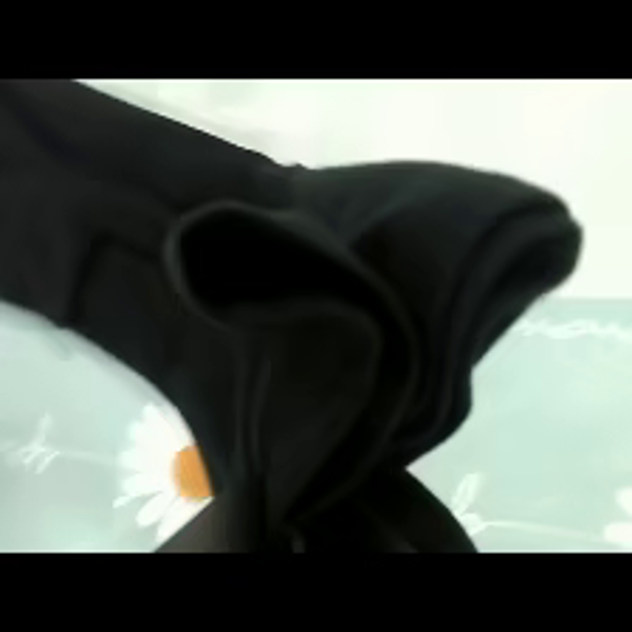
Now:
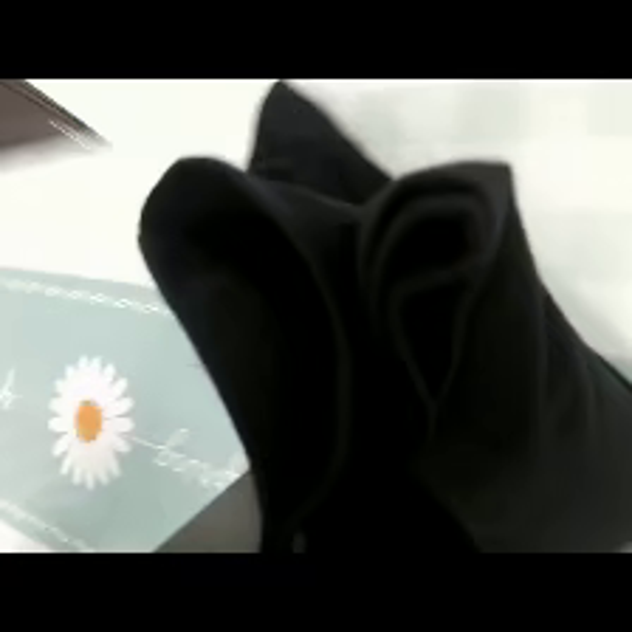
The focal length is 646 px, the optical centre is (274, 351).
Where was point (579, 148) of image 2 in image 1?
[309, 102]
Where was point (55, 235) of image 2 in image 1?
out of view
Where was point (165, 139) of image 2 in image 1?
out of view
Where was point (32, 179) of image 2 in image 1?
out of view
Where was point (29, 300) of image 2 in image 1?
out of view
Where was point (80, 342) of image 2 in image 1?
out of view
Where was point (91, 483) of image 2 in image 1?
out of view
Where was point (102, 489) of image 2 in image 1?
out of view
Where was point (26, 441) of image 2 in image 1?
out of view
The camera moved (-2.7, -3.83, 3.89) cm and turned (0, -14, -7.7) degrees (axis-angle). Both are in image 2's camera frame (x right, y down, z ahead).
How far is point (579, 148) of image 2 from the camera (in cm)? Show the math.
Match in image 1: (309, 102)
Lens distortion: small
Corrected for the turn = (309, 102) rotated by (0, 14, 7.7) degrees = (508, 107)
Parallax in x = 508 - 579 = -71 px
Pixels from centre = 508 - 274 = 234 px
Depth = (focal length * move right - pixels from centre * move ahead) / parallax = (646 * (-2.7) - 234 * 3.89) / (-71) = (-1744.2 - 910.26) / (-71) = -2654.46 / (-71) = 37.4 cm
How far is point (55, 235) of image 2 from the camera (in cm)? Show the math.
Match in image 1: out of view, so can't triangulate
Depth ~ 67.0 cm
